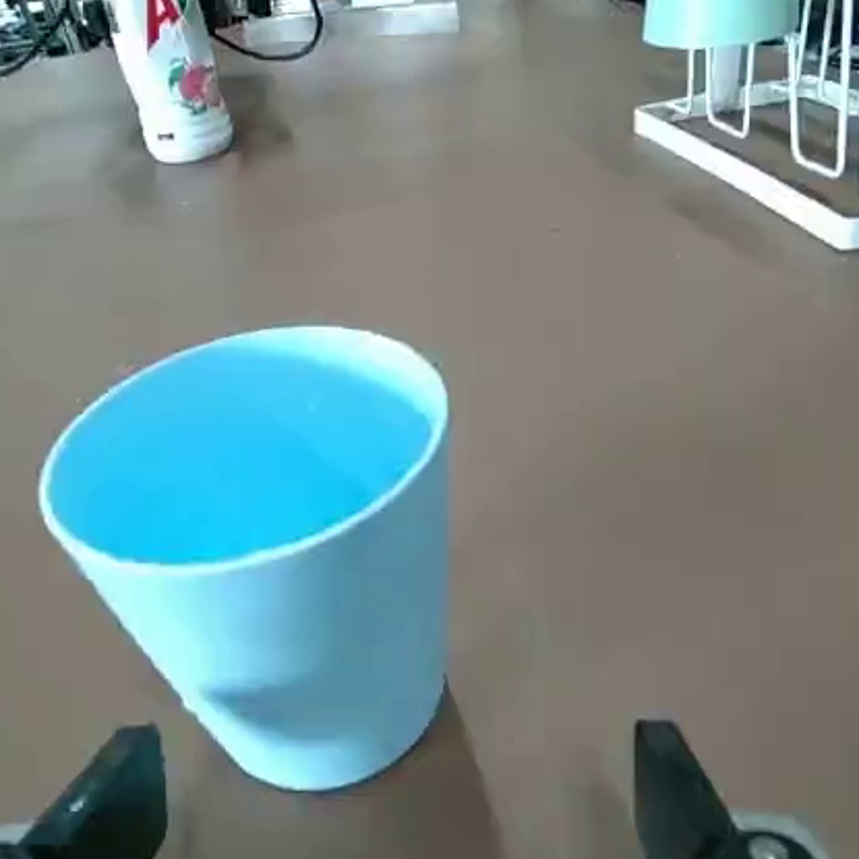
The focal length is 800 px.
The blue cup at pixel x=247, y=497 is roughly 7.0 centimeters across.
